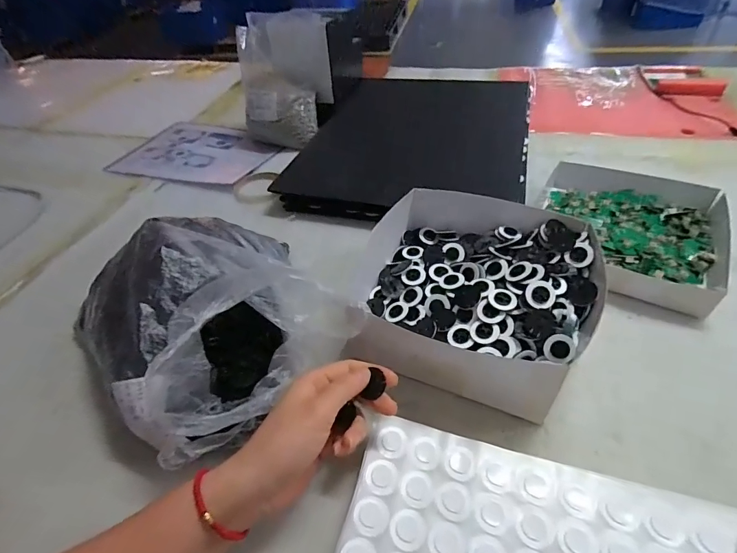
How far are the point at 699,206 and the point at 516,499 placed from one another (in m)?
0.48

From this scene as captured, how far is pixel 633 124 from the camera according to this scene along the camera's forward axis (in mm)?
745

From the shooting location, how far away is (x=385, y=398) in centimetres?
32.4

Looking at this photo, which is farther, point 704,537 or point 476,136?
point 476,136

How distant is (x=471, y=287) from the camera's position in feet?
1.36

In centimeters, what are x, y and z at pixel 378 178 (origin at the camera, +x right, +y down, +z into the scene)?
(1.6, -15.9, 65.1)

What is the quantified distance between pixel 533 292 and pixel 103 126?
1.14 metres

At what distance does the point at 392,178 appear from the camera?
653 millimetres

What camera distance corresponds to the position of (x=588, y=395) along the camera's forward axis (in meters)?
0.39

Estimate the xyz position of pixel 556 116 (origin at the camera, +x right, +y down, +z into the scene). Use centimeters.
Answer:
(37.0, -31.4, 78.8)

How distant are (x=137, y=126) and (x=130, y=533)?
1.12 meters

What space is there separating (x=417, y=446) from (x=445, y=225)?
0.27m

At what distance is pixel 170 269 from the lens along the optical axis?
373mm

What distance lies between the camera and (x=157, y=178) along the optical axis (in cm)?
72.5

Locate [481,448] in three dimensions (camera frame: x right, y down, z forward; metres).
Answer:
(0.095, 0.145, 0.338)

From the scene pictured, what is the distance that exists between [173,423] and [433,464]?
0.693 ft

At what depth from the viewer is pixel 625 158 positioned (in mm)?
655

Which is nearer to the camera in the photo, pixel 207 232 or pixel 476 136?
pixel 207 232

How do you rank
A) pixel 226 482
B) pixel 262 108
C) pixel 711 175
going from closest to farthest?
pixel 226 482, pixel 711 175, pixel 262 108

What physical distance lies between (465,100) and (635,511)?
2.207ft

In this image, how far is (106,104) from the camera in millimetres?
1042

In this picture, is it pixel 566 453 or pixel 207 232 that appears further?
pixel 207 232

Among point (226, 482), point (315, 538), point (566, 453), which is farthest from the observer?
point (566, 453)
